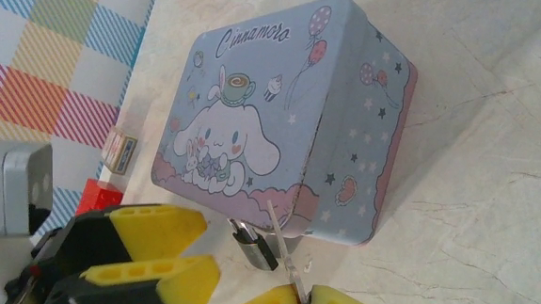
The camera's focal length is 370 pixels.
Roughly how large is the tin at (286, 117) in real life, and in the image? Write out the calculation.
Physical size ≈ 16.1 cm
Opposite edges: (253, 238), (318, 0)
Size in the image = sqrt((318 - 253)^2 + (238 - 0)^2) = 247 px
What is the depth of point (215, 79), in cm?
26.3
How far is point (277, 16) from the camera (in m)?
0.226
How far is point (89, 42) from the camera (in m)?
0.682
